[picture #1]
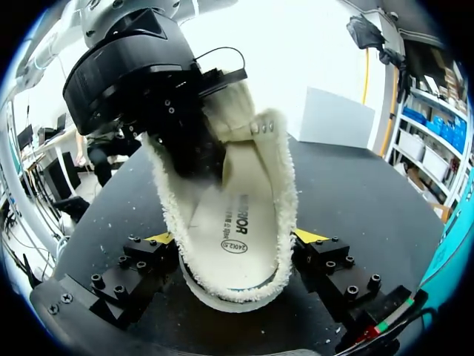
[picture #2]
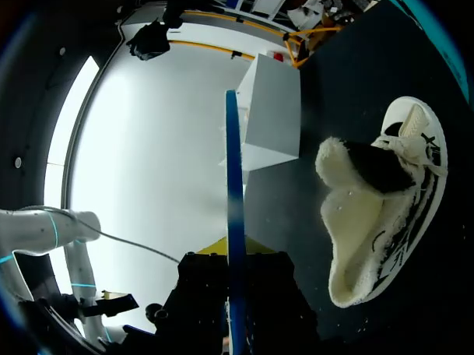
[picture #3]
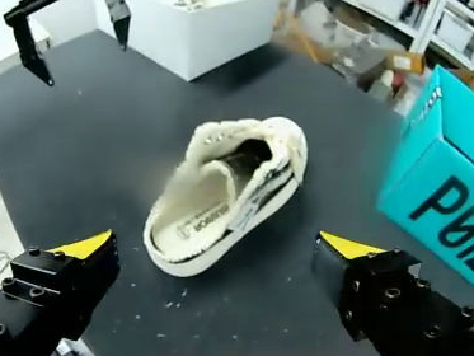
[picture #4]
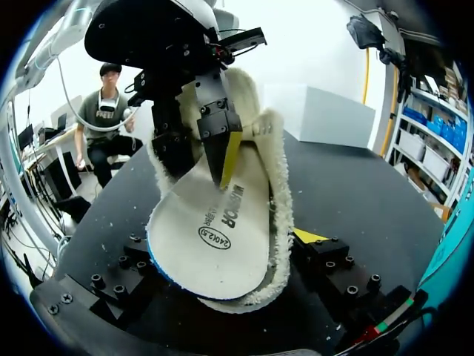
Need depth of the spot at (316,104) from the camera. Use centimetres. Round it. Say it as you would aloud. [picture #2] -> thirty-two centimetres
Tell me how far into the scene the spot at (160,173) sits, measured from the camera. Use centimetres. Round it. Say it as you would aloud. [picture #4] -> eleven centimetres
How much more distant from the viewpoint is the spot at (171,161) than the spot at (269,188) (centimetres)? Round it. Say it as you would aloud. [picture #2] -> one hundred one centimetres
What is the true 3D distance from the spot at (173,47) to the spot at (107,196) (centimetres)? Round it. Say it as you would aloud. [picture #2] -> one hundred ninety centimetres
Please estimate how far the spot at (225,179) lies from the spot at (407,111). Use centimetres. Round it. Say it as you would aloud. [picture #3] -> one hundred seventy-one centimetres
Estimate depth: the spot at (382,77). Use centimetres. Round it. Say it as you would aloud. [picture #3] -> one hundred sixty-three centimetres
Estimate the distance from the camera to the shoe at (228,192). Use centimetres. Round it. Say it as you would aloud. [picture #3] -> twenty-seven centimetres
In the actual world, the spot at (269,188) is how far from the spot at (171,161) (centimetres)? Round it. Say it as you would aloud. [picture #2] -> one hundred twenty-six centimetres
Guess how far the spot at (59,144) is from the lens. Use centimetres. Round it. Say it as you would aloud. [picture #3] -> thirty-five centimetres
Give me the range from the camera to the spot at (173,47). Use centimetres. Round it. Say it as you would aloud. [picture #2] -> one hundred forty-six centimetres
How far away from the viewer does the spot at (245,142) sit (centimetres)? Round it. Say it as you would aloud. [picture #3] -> thirty-one centimetres
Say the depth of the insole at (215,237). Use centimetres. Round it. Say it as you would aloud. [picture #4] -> eight centimetres
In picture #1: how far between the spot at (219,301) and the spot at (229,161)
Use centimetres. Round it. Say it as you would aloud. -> twelve centimetres
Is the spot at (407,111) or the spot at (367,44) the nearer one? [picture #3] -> the spot at (407,111)
